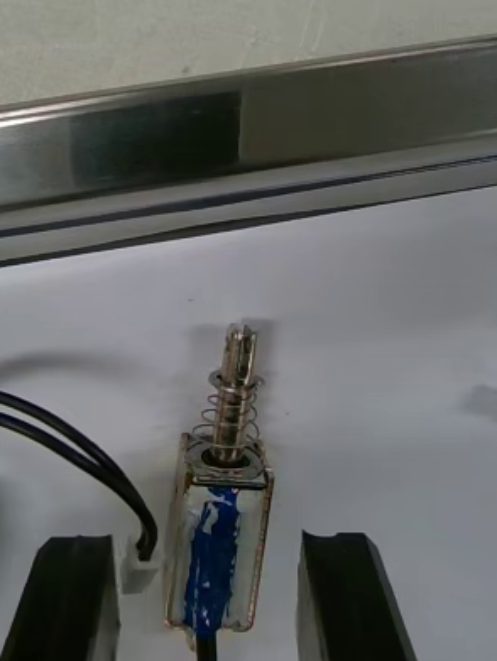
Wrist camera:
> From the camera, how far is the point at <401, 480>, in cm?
about 13.4 centimetres
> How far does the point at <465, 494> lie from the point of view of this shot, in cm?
about 13.7 centimetres
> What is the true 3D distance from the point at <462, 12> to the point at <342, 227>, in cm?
about 4.2 centimetres
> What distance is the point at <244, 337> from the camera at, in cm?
about 11.4 centimetres
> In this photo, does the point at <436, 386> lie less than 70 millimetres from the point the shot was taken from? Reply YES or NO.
NO
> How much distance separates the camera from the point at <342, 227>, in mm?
about 116 millimetres
